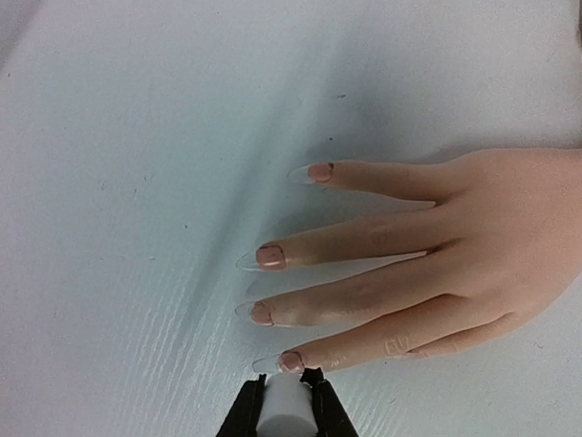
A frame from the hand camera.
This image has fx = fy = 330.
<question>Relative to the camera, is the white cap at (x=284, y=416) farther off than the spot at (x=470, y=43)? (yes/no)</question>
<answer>No</answer>
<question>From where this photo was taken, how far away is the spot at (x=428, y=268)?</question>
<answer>It's roughly 0.110 meters from the lens.</answer>
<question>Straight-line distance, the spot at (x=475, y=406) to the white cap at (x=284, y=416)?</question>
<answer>Somewhere around 0.133 meters.</answer>
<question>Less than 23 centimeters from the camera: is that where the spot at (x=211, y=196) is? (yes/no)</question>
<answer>Yes</answer>
